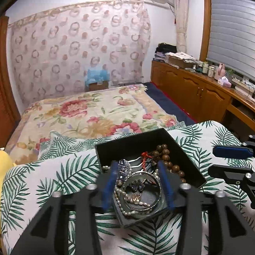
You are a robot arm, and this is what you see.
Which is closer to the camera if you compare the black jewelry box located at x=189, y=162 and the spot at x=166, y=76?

black jewelry box located at x=189, y=162

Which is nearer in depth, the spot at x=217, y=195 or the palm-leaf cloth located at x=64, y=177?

spot at x=217, y=195

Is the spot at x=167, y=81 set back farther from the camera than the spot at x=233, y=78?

yes

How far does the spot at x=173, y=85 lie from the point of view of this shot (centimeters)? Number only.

160.9

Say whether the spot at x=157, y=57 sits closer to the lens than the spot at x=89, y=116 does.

no

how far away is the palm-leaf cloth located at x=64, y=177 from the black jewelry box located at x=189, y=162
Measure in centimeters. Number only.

22.2

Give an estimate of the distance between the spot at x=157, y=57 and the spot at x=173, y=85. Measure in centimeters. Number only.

67.0

